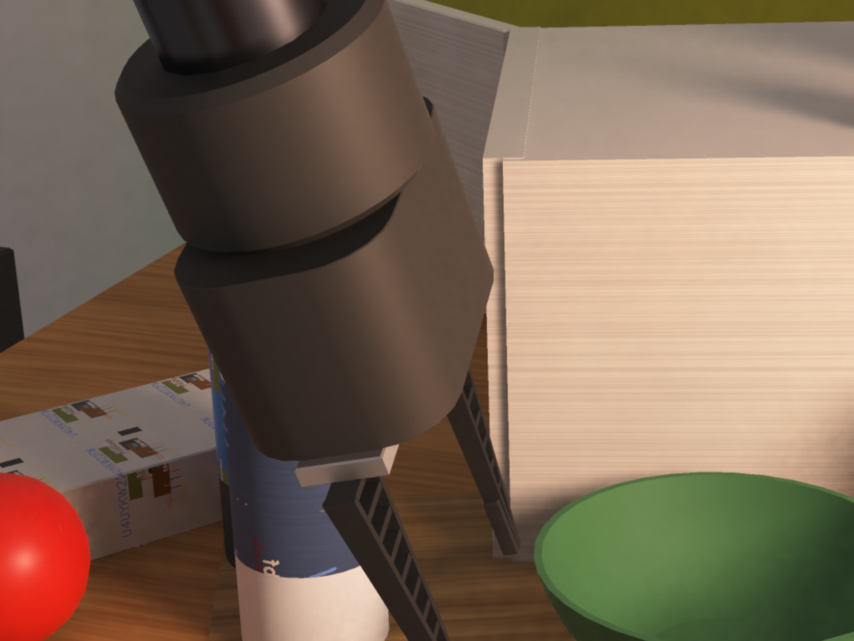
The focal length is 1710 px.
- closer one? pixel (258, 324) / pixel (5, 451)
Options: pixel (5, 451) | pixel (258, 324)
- pixel (258, 324)
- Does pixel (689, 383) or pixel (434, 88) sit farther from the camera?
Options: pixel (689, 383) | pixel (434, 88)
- pixel (434, 88)
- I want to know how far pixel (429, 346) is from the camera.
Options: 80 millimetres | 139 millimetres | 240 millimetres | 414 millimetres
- 414 millimetres
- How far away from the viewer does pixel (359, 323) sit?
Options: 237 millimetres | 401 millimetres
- 401 millimetres
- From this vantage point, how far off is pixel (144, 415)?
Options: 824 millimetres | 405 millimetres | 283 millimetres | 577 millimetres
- 824 millimetres
